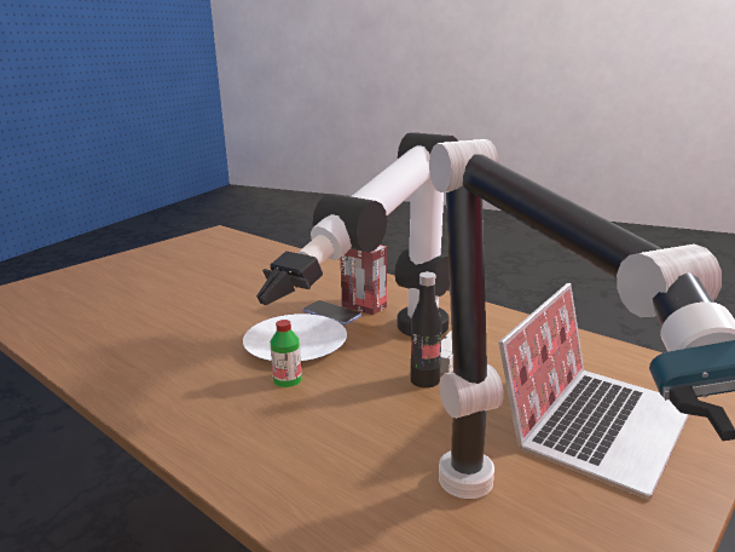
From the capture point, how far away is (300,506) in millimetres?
894

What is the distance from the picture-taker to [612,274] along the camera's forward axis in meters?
0.64

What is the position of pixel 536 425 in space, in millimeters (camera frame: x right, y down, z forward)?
(295, 262, 1047)

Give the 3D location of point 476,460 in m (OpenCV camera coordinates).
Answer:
(0.165, 0.277, 0.898)

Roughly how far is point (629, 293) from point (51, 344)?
1288 millimetres

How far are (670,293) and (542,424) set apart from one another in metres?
0.55

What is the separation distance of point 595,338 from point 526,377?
44.2cm

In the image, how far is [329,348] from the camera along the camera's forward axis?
4.378 ft

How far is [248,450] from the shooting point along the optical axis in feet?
3.34

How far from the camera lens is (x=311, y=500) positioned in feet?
2.97

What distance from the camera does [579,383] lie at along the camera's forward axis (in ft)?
3.88

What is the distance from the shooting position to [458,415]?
0.85 meters

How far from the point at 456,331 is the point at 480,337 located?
0.113ft

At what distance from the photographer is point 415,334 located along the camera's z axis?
116.6 cm

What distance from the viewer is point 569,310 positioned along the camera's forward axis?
1.18 meters

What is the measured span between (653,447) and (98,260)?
1.68 m

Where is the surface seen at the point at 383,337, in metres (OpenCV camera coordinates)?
(0.039, 0.144, 1.407)

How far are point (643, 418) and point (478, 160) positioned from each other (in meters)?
0.61
